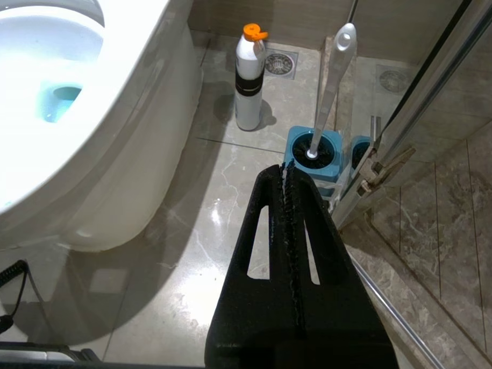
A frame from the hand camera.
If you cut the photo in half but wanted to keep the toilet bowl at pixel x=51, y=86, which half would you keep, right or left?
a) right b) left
b) left
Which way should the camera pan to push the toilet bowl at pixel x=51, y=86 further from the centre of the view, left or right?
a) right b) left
a) right
